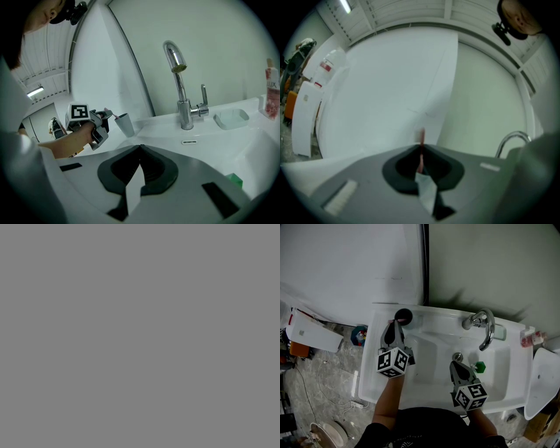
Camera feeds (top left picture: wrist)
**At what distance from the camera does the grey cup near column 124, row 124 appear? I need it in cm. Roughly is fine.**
32 cm

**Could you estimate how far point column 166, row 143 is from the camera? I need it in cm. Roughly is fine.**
22 cm

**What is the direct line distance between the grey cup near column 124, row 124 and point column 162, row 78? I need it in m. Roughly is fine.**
0.36 m

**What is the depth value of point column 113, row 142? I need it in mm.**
340 mm

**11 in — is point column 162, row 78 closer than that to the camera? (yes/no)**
no

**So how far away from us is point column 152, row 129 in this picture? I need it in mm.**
313 mm

